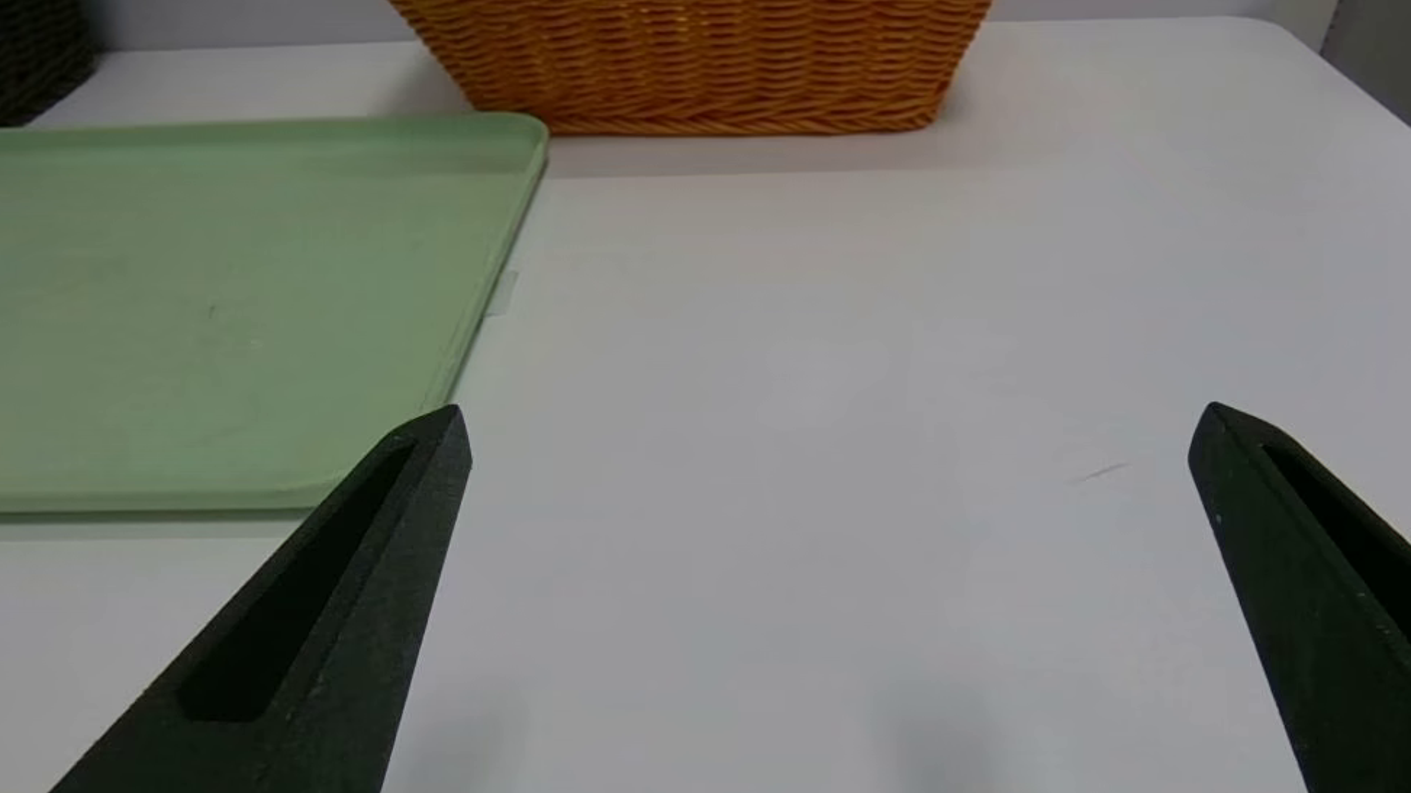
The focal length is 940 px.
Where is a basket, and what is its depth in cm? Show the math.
Position in the image: (612, 39)
Endpoints: (424, 41), (969, 41)
Size in pixels = 969 − 424 = 545 px
Physical size ≈ 24.3 cm
Distance = focal length × physical size ÷ size in pixels = 940 × 24.3 ÷ 545 = 41.9 cm
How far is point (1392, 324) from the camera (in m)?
0.32
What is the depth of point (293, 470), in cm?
28.3
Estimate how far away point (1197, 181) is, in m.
0.41
